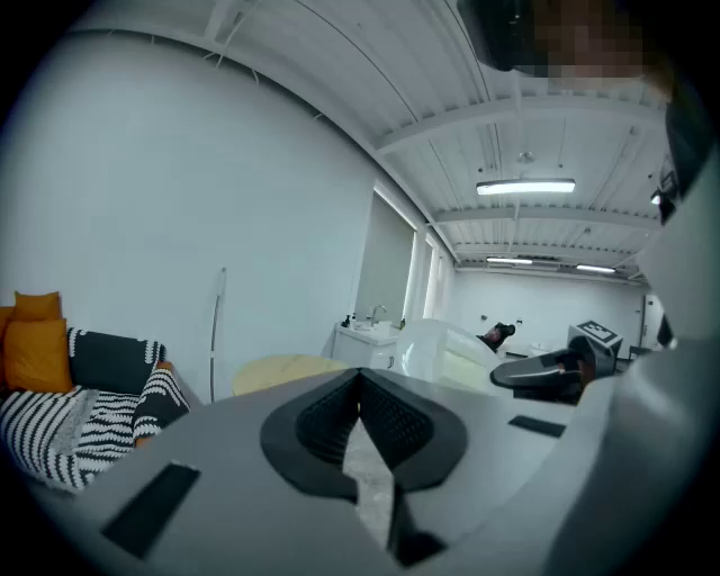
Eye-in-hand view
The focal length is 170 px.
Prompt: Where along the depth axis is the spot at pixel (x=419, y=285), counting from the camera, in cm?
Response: It's roughly 299.0 cm from the lens.

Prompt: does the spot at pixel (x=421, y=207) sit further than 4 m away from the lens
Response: No.

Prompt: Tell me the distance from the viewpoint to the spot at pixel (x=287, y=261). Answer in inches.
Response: Close to 46.8 in.

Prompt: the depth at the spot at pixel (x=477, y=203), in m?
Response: Roughly 2.195 m from the viewpoint.

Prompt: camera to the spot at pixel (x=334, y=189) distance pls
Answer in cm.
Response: Its depth is about 141.4 cm.

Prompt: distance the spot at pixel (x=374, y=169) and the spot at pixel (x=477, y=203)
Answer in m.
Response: My estimate is 1.712 m.

